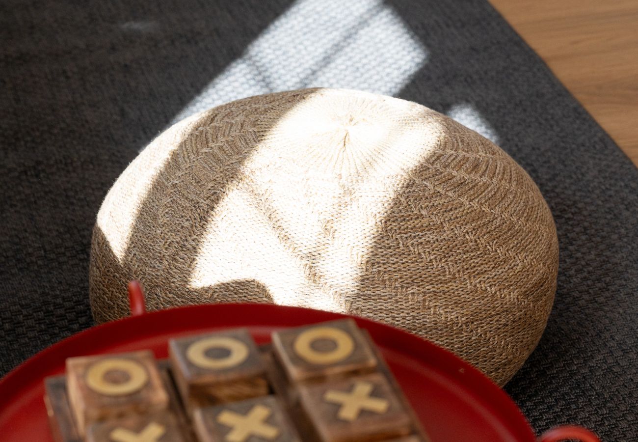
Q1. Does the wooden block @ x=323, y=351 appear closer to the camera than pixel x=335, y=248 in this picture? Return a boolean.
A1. True

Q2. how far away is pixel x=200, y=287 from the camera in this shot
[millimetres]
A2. 833 millimetres.

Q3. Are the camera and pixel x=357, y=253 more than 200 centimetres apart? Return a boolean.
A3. False

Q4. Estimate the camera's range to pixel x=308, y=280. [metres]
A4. 0.819 metres.

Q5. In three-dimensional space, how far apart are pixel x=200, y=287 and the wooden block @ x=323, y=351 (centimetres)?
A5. 27.5 centimetres.

